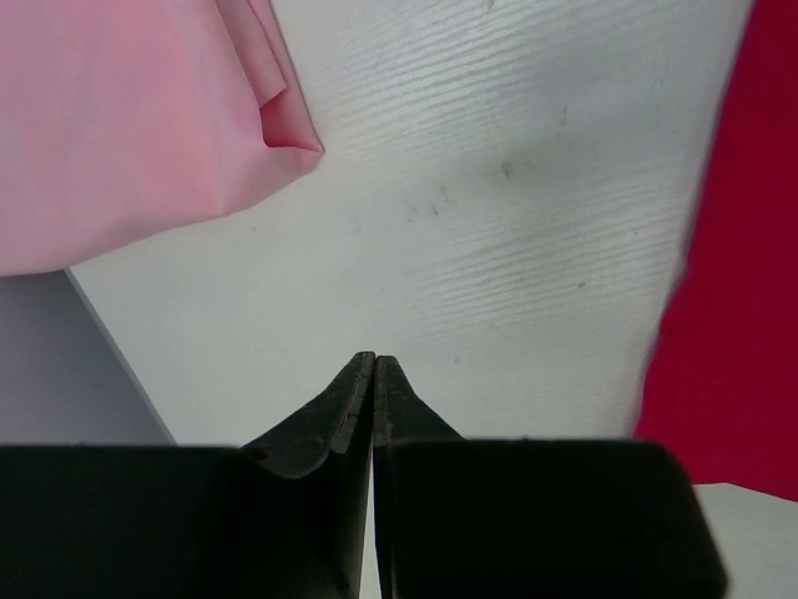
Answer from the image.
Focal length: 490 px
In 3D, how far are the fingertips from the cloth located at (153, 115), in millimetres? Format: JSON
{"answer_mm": 165}
